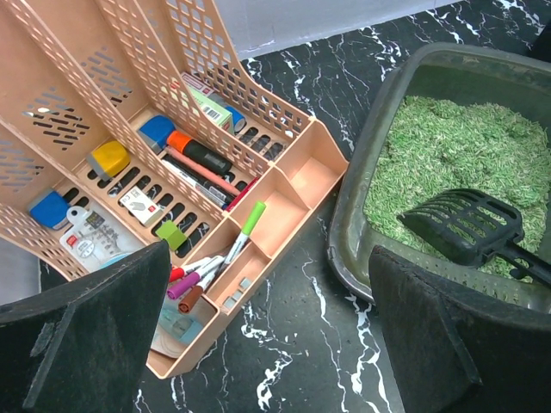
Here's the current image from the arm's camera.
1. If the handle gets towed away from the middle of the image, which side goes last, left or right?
left
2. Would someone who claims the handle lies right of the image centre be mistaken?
no
